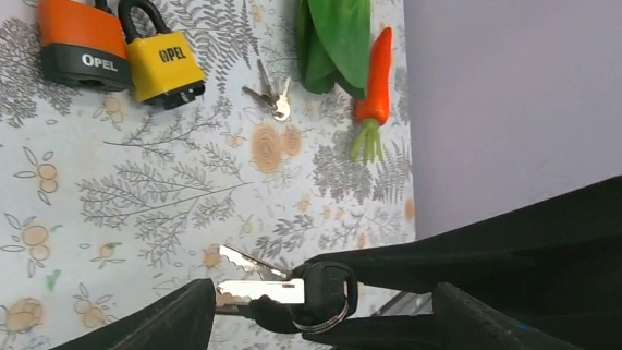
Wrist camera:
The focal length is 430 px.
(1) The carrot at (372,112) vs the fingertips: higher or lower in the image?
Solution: higher
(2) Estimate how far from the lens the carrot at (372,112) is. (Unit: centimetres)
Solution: about 51.7 centimetres
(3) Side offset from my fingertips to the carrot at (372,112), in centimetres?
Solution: right 5.5 centimetres
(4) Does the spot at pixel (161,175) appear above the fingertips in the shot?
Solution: yes
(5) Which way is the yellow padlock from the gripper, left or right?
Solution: left
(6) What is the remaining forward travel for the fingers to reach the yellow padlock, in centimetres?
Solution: about 17.3 centimetres
